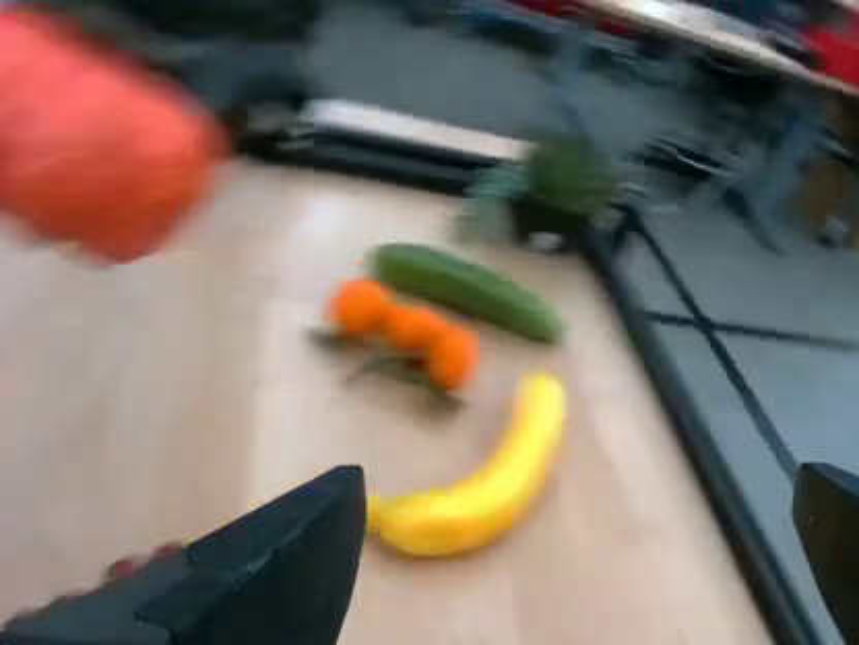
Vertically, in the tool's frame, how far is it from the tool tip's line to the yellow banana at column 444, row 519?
14.1 cm down

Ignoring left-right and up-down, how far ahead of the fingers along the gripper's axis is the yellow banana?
Approximately 20.9 cm

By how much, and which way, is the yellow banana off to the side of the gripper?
4.8 cm left

